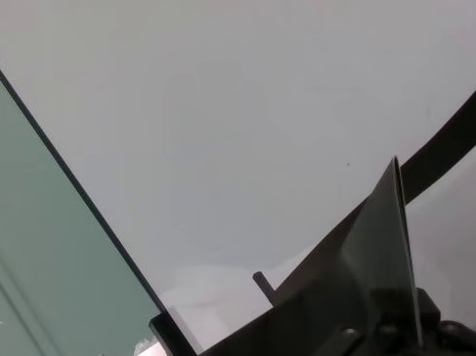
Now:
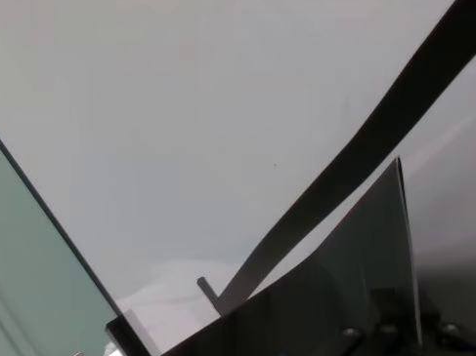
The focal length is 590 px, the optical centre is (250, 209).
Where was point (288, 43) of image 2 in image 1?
[374, 51]
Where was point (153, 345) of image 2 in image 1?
[196, 342]
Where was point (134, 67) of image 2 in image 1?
[209, 73]
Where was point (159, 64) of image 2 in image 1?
[237, 70]
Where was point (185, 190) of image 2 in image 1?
[249, 188]
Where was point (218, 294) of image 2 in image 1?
[275, 287]
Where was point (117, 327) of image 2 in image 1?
[161, 322]
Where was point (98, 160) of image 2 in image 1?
[158, 161]
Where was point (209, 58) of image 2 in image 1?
[290, 64]
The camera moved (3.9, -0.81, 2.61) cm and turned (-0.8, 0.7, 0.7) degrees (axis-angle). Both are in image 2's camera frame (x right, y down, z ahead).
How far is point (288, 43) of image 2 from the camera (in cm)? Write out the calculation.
Same point in image 1: (374, 51)
Lens distortion: small
With the camera's turn undone = (374, 51) rotated by (0.8, -0.7, -0.7) degrees = (365, 41)
Disparity in x = 365 - 288 = 77 px
Pixels from centre = 365 - 250 = 115 px
Depth = (focal length * move right - pixels from centre * move ahead) / disparity = (590 * 3.9 - 115 * 2.61) / 77 = (2301 - 300.15) / 77 = 2000.85 / 77 = 26.0 cm
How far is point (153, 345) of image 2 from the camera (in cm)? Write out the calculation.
Same point in image 1: (196, 342)
Lens distortion: small
With the camera's turn undone = (196, 342) rotated by (0.8, -0.7, -0.7) degrees = (190, 334)
Disparity in x = 190 - 153 = 37 px
Pixels from centre = 190 - 250 = -60 px
Depth = (focal length * move right - pixels from centre * move ahead) / disparity = (590 * 3.9 - (-60) * 2.61) / 37 = (2301 - (-156.6)) / 37 = 2457.6 / 37 = 66.4 cm
